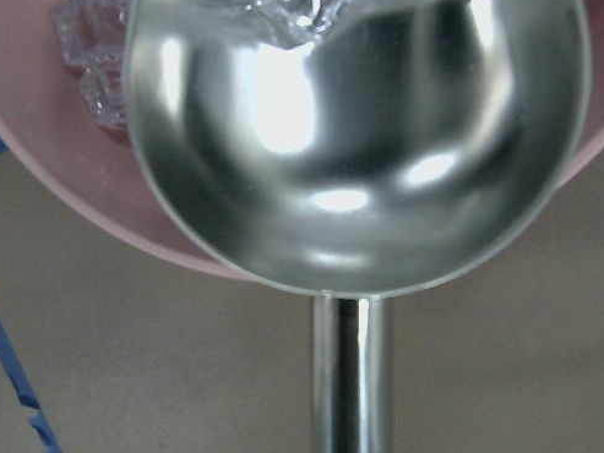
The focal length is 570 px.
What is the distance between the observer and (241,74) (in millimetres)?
134

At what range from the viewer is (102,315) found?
271 millimetres

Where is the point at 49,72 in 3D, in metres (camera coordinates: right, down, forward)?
(-0.083, -0.051, 0.186)

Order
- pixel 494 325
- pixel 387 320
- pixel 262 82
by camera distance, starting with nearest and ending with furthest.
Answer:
pixel 387 320 → pixel 262 82 → pixel 494 325

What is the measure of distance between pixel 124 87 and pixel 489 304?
17.4 centimetres

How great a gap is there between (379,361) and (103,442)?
22.3cm

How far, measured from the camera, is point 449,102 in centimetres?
12.8

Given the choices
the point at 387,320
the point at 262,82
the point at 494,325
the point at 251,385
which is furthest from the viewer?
the point at 251,385

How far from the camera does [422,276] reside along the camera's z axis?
11.9 cm

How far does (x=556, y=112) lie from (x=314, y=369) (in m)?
0.07

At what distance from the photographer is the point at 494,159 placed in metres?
0.12

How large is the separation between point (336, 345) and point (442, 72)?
0.07 meters

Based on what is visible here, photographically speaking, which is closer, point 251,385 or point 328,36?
point 328,36

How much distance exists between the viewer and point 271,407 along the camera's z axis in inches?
10.31

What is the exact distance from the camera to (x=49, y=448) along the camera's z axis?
0.945ft

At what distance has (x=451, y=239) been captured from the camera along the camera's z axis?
11.9cm

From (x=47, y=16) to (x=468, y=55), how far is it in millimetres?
142

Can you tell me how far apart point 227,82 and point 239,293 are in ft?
0.46

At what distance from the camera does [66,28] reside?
19.1cm

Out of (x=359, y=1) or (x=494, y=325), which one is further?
(x=494, y=325)

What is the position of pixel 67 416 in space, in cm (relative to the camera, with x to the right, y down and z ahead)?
(-11.7, 9.6, 28.3)

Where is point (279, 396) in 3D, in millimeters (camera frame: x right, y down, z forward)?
(-10, 78, 260)
